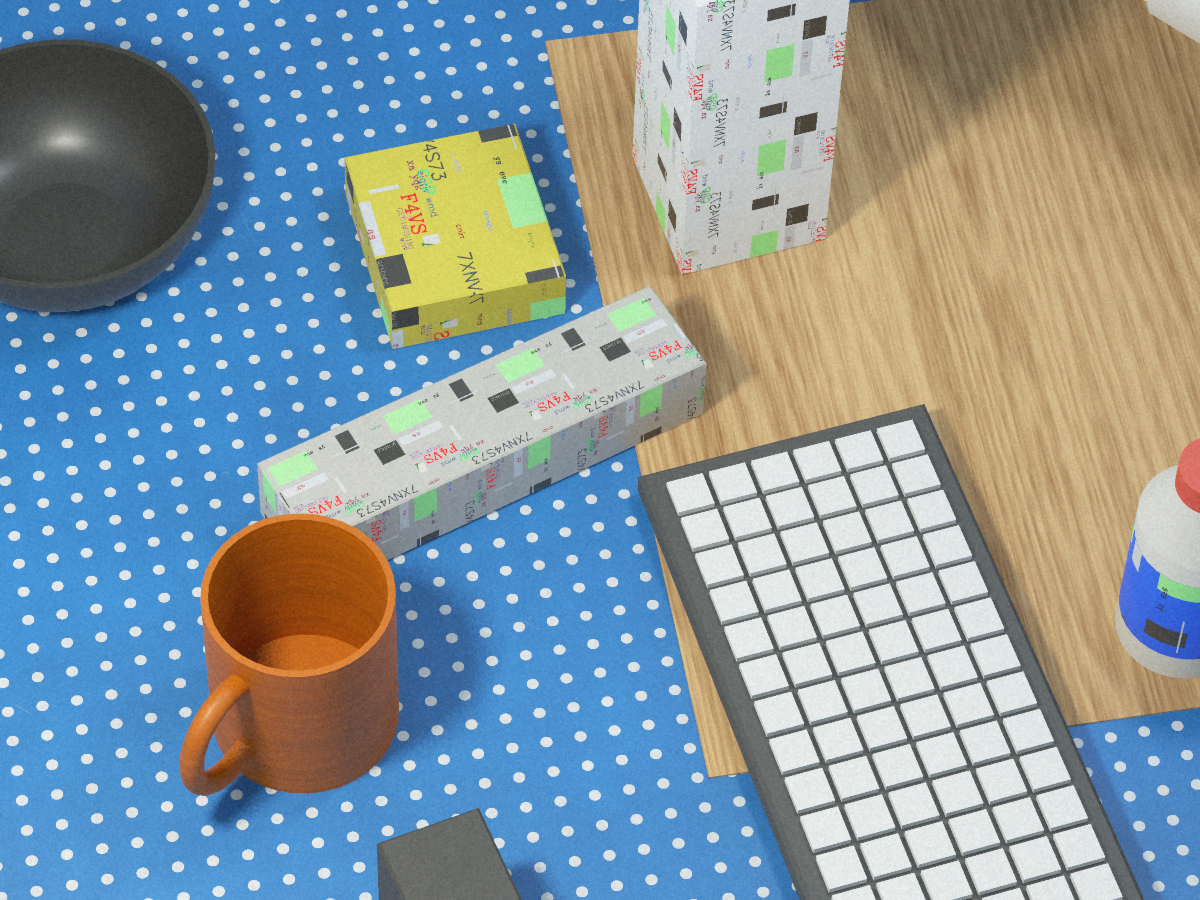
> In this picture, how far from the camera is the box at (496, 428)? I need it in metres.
About 1.90 m.
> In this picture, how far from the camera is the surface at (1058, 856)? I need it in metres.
About 1.82 m.
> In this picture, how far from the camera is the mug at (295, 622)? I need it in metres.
About 1.88 m.
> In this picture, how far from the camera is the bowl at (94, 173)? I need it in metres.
About 2.02 m.
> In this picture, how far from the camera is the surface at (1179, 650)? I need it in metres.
About 1.87 m.
